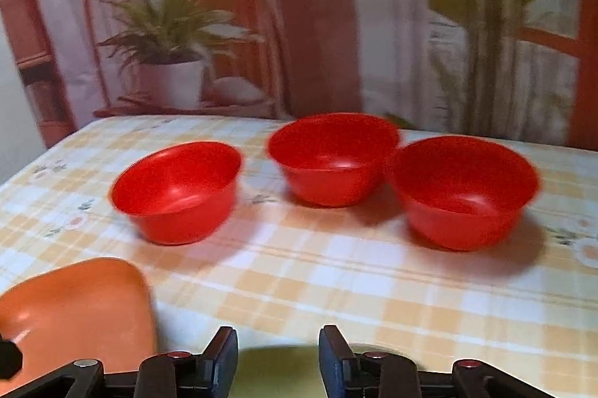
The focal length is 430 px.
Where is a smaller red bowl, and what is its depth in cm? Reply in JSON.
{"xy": [178, 193], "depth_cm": 39.7}
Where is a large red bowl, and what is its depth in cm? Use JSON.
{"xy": [464, 190], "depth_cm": 34.1}
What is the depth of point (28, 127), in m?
0.991
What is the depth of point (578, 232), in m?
0.293
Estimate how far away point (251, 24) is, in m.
0.567
